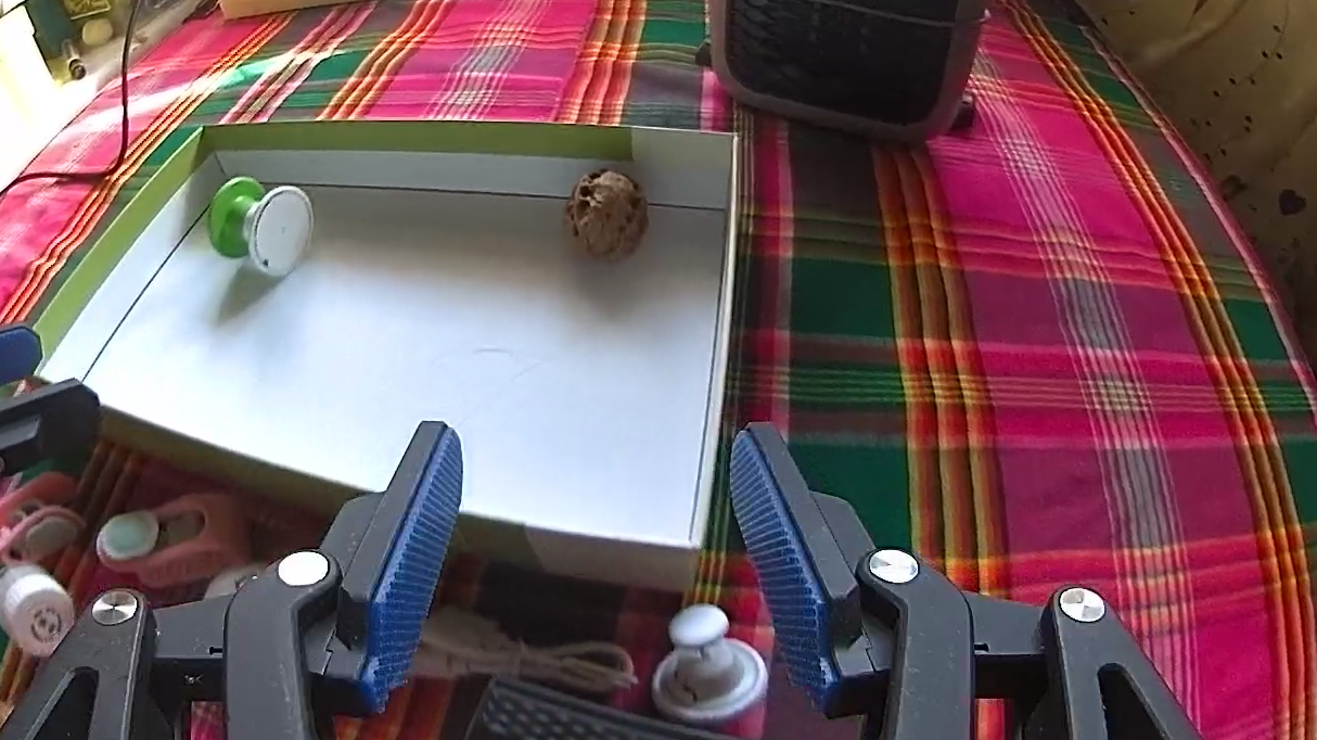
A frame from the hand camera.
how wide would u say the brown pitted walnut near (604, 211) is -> roughly 2.8 cm
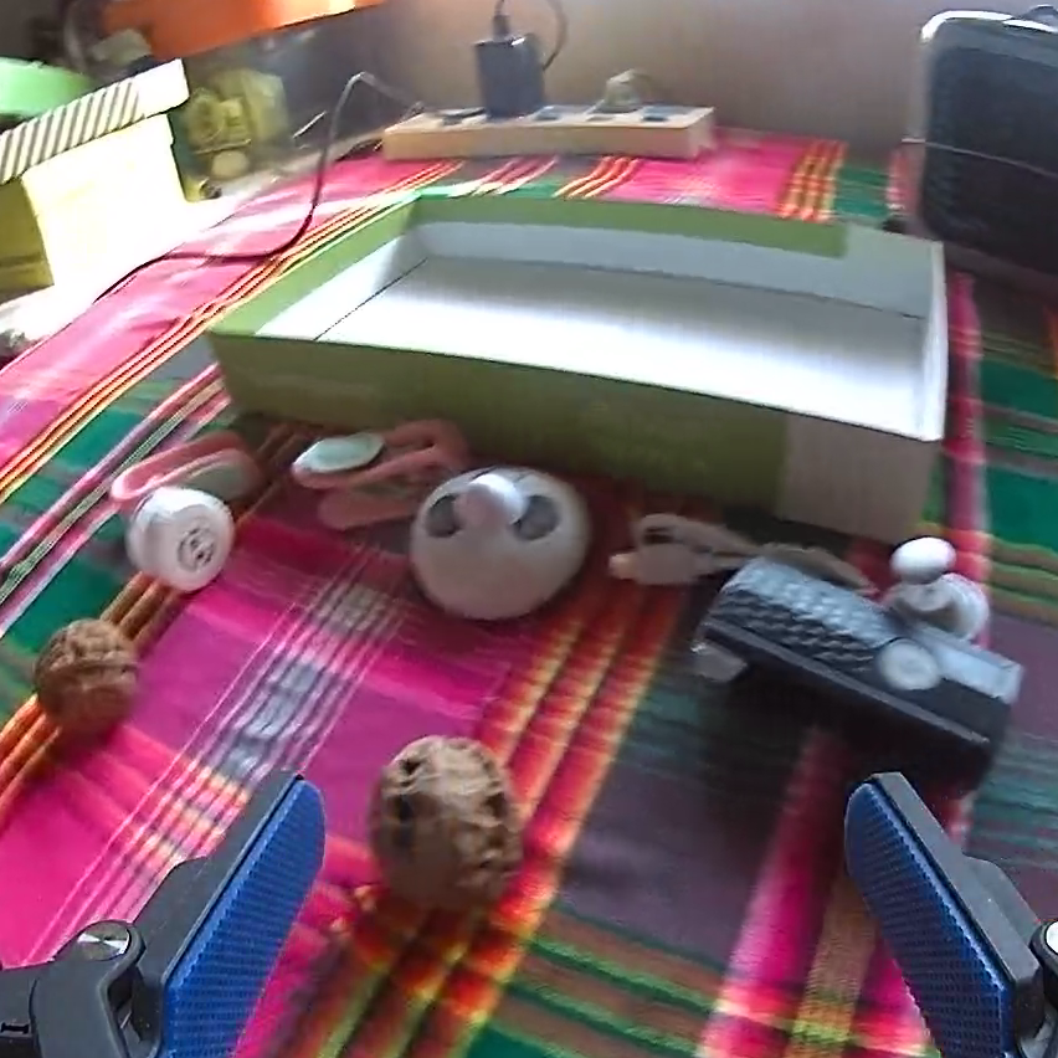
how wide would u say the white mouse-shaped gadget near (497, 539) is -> roughly 4.5 cm
